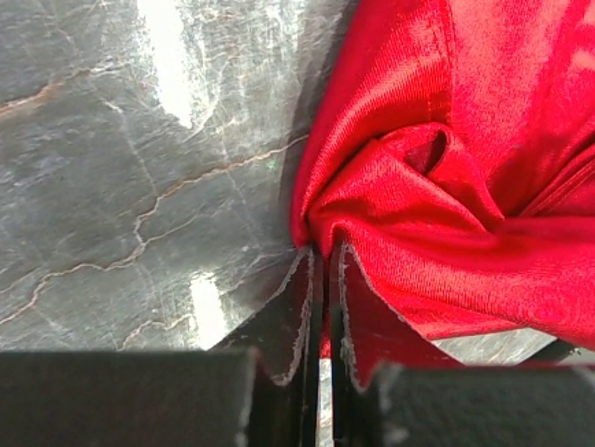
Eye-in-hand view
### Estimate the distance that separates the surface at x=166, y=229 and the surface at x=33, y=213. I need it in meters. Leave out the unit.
0.029

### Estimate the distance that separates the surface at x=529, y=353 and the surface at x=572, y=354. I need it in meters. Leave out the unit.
0.047

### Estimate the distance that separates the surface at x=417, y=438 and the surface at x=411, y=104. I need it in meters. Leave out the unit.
0.126

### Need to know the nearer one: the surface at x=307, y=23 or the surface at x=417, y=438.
surface at x=417, y=438

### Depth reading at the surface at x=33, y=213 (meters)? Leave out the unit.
0.112

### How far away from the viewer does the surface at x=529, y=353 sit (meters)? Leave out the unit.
0.286

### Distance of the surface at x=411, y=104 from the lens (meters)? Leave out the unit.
0.146

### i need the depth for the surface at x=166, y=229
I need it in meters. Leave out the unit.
0.130

